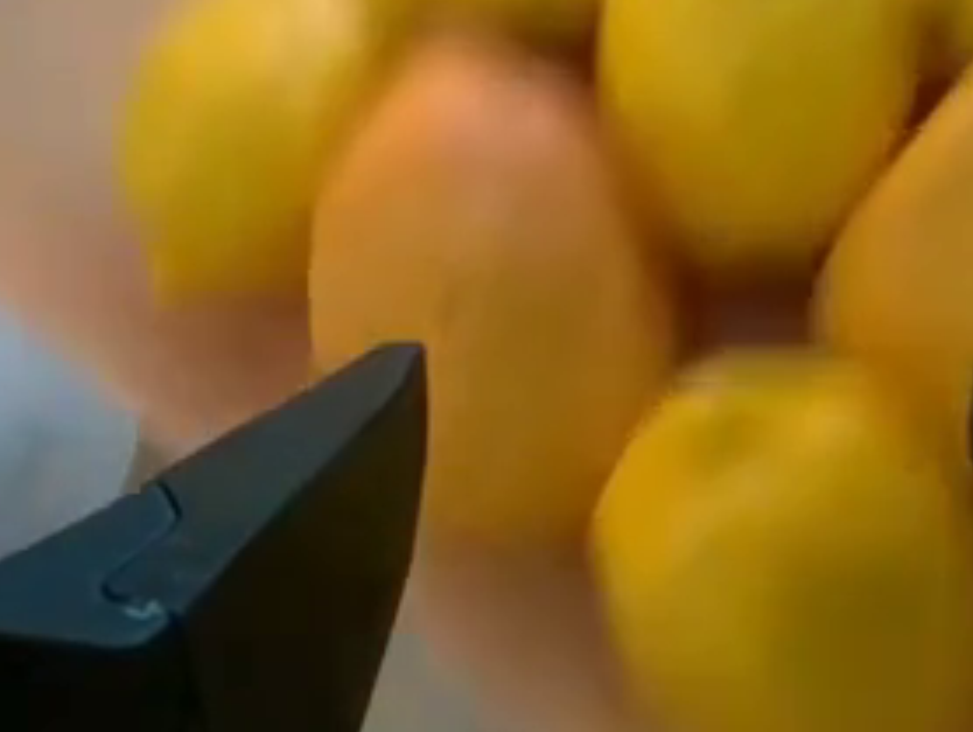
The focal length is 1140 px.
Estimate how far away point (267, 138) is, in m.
0.17
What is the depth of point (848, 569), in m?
0.13
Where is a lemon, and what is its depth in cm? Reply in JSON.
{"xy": [792, 555], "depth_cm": 13.2}
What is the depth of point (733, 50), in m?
0.16
